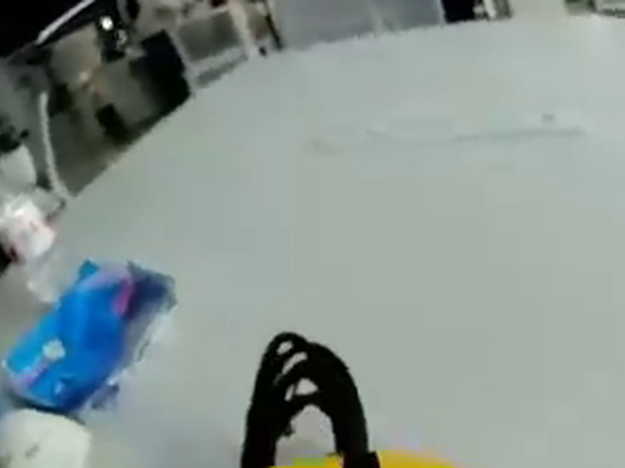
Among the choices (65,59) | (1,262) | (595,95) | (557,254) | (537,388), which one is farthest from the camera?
(65,59)

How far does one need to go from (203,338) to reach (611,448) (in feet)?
0.853

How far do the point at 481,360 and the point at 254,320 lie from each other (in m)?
0.152

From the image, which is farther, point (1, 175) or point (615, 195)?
point (1, 175)

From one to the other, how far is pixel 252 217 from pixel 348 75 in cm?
40.5

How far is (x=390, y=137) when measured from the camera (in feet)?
1.465

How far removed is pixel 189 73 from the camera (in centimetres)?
254.8

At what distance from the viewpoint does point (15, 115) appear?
356.8cm

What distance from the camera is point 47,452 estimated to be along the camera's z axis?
18.0 cm

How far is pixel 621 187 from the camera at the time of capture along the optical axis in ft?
0.900

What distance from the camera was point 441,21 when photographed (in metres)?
0.914

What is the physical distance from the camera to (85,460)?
0.660 feet

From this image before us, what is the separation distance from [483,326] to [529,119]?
0.911 feet

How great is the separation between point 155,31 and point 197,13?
950 mm

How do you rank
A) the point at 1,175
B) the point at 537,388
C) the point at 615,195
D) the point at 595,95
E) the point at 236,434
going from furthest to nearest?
1. the point at 595,95
2. the point at 1,175
3. the point at 615,195
4. the point at 236,434
5. the point at 537,388

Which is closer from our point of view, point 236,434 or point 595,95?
point 236,434

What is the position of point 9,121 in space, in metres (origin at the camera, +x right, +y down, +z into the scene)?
(-3.165, -1.210, 3.498)

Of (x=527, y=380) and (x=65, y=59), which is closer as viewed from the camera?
(x=527, y=380)

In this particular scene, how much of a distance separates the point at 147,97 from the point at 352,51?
336.7cm

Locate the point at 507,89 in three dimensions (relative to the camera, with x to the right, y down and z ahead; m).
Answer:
(0.239, -0.185, 0.472)

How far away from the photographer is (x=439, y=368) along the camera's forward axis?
21.2 centimetres

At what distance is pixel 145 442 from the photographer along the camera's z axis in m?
0.227

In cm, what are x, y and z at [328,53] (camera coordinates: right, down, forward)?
(3.0, -39.9, 88.1)
